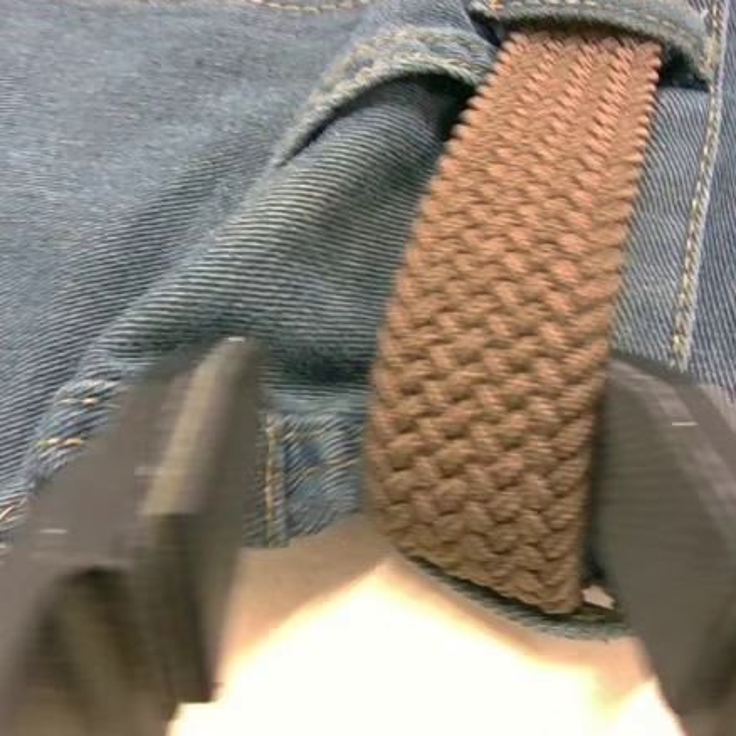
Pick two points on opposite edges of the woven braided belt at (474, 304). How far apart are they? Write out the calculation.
Real span ~ 2.9 cm
Endpoints: (393, 293), (611, 325)
Span in pixels = sqrt((611 - 393)**2 + (325 - 293)**2) = 220 px
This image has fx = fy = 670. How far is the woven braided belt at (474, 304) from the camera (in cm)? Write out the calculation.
Depth = focal length * real span / span in pixels = 670 * 2.9 / 220 = 8.8 cm
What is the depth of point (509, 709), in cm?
10.1
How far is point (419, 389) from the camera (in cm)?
8.5
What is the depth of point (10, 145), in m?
0.138
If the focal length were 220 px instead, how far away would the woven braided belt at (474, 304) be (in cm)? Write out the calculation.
Depth = focal length * real span / span in pixels = 220 * 2.9 / 220 = 2.9 cm
